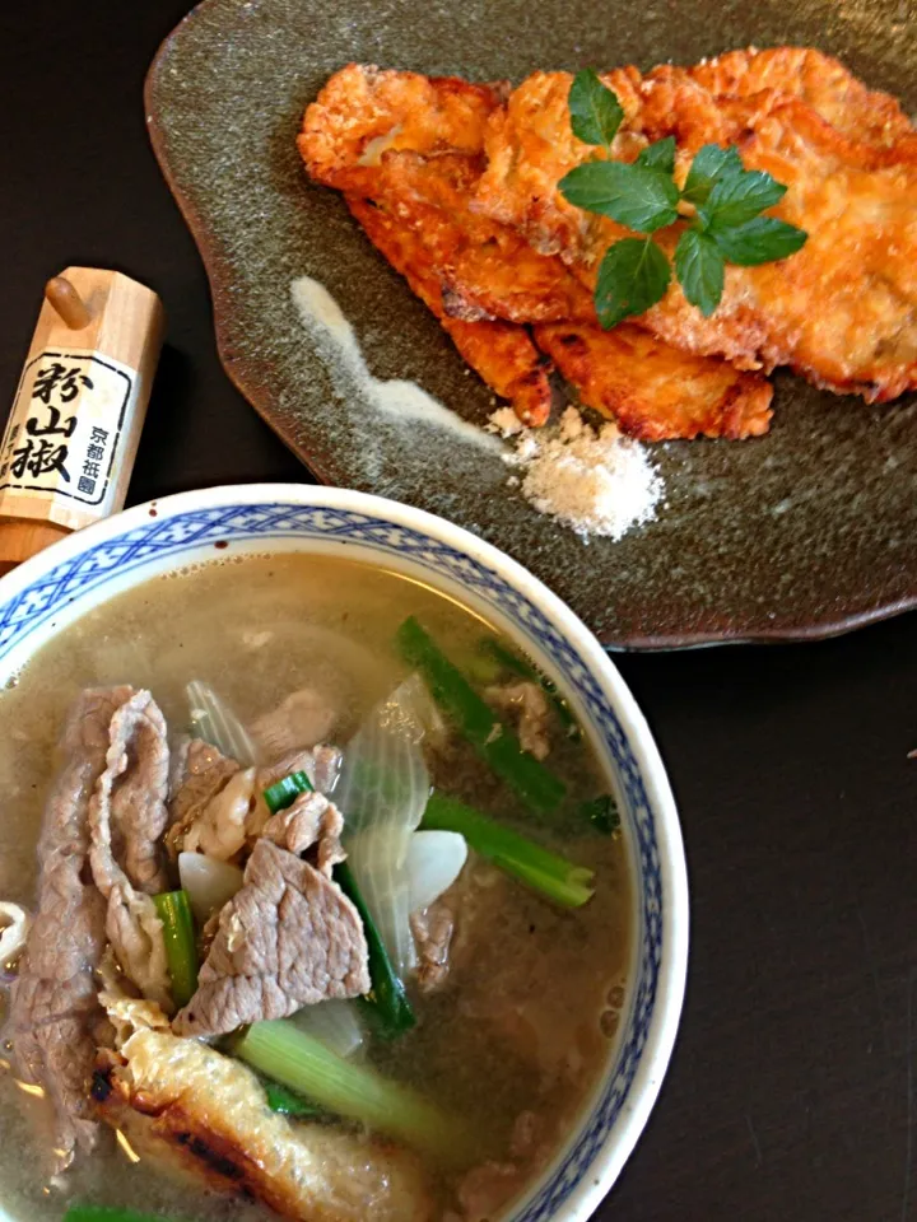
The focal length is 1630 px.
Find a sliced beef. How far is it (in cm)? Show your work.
Pixel: (129, 842)
Edges: (131, 696), (147, 997)
Size in the image = √((147 - 131)² + (997 - 696)²) = 301 px
Physical size ≈ 6.4 cm
Depth = focal length × physical size / size in the image = 1630 × 6.4 / 301 = 34.7 cm
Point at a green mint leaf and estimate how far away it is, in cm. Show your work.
Pixel: (623, 194)
Edges: (561, 180), (676, 206)
Size in the image = √((676 - 561)² + (206 - 180)²) = 118 px
Physical size ≈ 2.9 cm
Depth = focal length × physical size / size in the image = 1630 × 2.9 / 118 = 40.1 cm
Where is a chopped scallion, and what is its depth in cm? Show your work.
Pixel: (479, 721)
Edges: (400, 629), (553, 810)
Size in the image = √((553 - 400)² + (810 - 629)²) = 237 px
Physical size ≈ 5.3 cm
Depth = focal length × physical size / size in the image = 1630 × 5.3 / 237 = 36.5 cm
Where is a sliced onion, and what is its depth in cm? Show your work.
Pixel: (386, 812)
Edges: (394, 968), (404, 682)
Size in the image = √((404 - 394)² + (968 - 682)²) = 286 px
Physical size ≈ 6.1 cm
Depth = focal length × physical size / size in the image = 1630 × 6.1 / 286 = 34.8 cm
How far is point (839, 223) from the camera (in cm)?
41.4
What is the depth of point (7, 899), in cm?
35.0
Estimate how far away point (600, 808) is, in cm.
34.4
